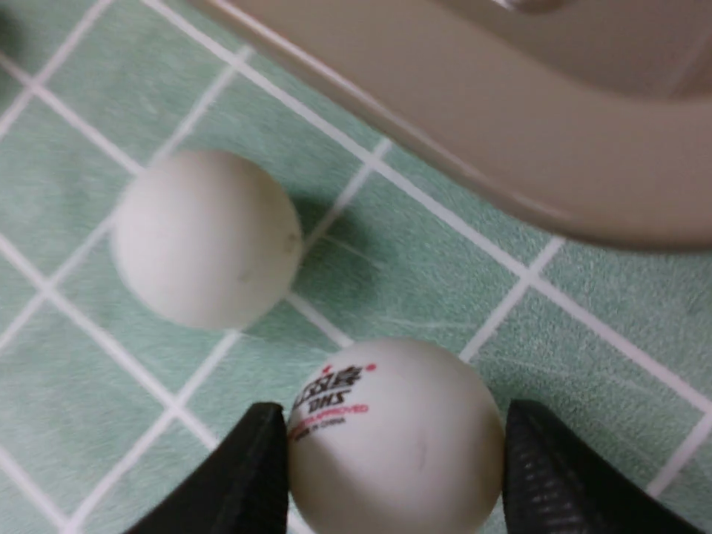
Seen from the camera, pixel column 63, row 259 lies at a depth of 180 millimetres.
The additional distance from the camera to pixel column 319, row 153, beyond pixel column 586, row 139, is 107 millimetres.
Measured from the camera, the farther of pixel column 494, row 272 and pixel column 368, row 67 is pixel column 494, row 272.
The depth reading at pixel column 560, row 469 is 89 millimetres.
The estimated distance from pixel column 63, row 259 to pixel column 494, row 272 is 112 millimetres.
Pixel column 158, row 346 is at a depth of 168 millimetres.
